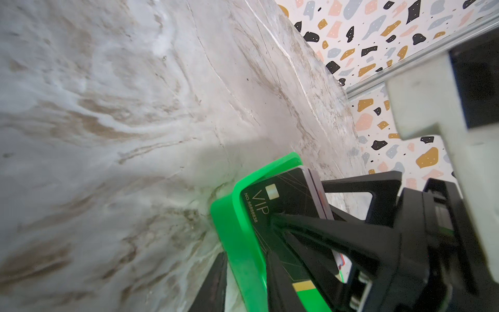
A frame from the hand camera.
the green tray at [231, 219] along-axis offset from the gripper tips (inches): 1.0
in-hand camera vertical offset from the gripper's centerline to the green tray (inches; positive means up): 0.2
